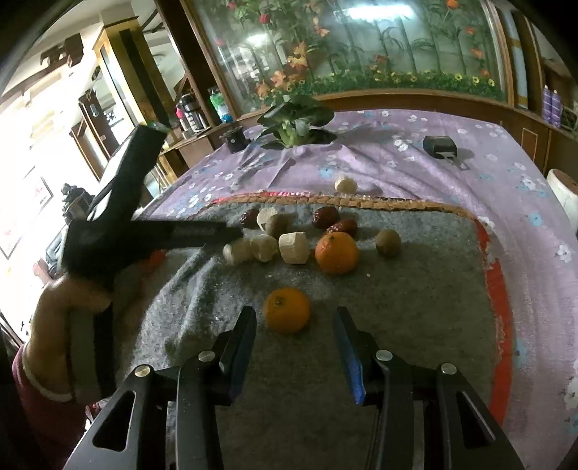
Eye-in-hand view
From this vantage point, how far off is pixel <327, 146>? Approximately 36.1 centimetres
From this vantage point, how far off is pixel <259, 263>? Approximately 22.1 centimetres
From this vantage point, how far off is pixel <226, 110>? Approximately 131.2 centimetres
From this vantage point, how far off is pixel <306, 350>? Approximately 14.7 centimetres
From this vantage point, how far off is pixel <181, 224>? Approximately 13.5 centimetres
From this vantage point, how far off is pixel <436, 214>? Approximately 17.9 centimetres
